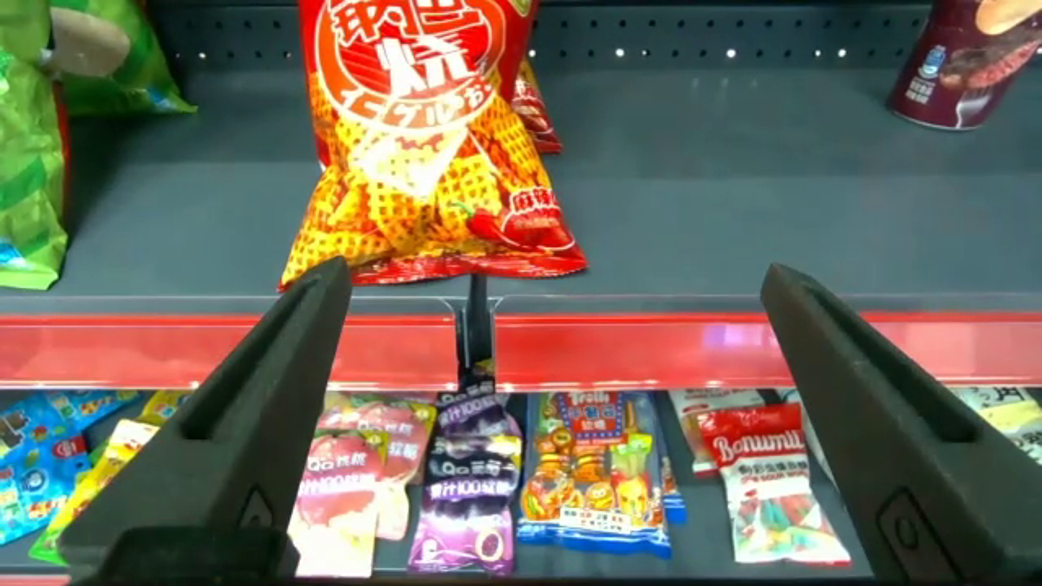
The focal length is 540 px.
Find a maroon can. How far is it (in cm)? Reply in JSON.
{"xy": [979, 43], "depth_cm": 29.7}
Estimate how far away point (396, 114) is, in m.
0.208
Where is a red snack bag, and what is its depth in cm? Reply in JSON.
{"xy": [754, 437], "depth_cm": 51.7}
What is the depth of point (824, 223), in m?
0.265
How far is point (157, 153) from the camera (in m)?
0.316
